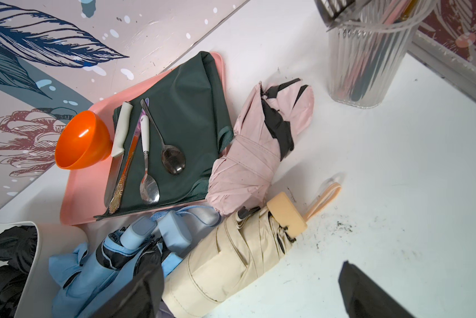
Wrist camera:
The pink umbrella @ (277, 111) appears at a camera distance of 22 cm.
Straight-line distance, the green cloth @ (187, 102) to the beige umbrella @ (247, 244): 26 cm.
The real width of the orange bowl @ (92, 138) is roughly 12 cm.
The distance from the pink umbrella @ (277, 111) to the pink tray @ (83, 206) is 42 cm.
